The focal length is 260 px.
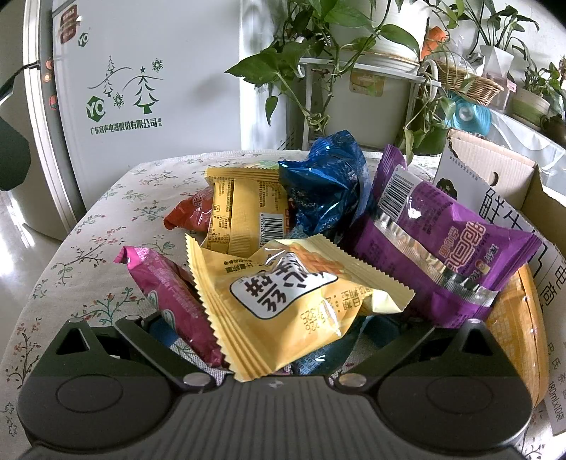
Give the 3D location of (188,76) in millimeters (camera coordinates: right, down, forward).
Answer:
(-136, -257, 335)

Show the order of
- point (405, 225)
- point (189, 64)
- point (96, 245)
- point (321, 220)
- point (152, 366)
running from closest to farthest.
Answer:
point (152, 366), point (405, 225), point (321, 220), point (96, 245), point (189, 64)

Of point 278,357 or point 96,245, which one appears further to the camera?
point 96,245

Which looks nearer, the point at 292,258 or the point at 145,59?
the point at 292,258

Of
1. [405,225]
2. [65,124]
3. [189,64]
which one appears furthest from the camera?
[65,124]

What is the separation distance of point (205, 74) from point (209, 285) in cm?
37.2

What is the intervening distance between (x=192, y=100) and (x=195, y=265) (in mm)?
372

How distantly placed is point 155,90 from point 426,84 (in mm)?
430

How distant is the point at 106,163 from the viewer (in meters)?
0.487

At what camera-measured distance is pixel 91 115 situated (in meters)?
0.418

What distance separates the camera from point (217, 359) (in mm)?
64

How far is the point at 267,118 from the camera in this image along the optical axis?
0.465 m

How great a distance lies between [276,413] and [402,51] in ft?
1.562

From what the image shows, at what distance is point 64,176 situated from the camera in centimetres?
55.1

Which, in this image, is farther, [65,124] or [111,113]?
[65,124]

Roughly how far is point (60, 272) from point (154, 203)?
0.418ft

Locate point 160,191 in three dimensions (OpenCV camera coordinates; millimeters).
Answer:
(-137, -60, 289)

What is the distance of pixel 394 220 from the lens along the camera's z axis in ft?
0.402

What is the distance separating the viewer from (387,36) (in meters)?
0.239

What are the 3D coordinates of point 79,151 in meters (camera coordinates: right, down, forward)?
(-0.483, -0.222, 0.490)

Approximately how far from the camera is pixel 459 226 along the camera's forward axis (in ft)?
0.300

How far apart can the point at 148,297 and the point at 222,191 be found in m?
0.100

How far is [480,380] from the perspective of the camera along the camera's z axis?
4.4 cm
